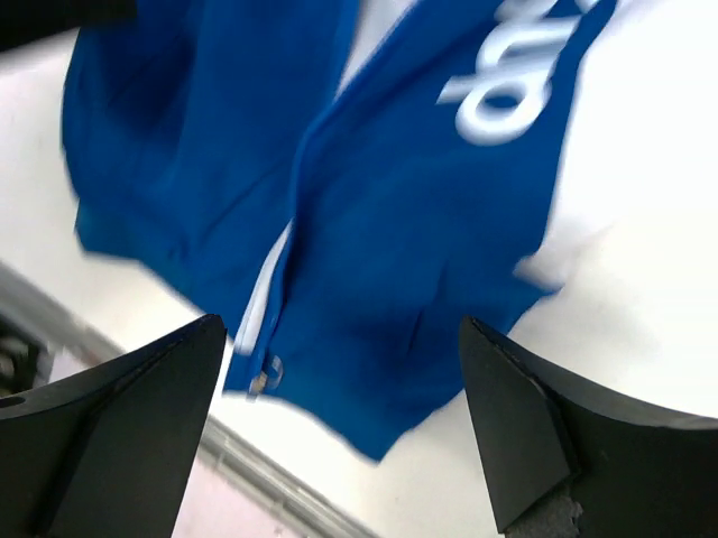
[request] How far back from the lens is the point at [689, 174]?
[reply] The depth of the point at [689, 174] is 21.2 centimetres.
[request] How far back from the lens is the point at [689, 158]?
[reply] The depth of the point at [689, 158] is 21.1 centimetres.
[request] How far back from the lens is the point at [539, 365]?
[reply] The depth of the point at [539, 365] is 10.0 centimetres.
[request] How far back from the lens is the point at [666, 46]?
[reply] The depth of the point at [666, 46] is 20.3 centimetres.
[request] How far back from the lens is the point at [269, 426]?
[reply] The depth of the point at [269, 426] is 34.7 centimetres.
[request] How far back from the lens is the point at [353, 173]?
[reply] The depth of the point at [353, 173] is 25.1 centimetres.
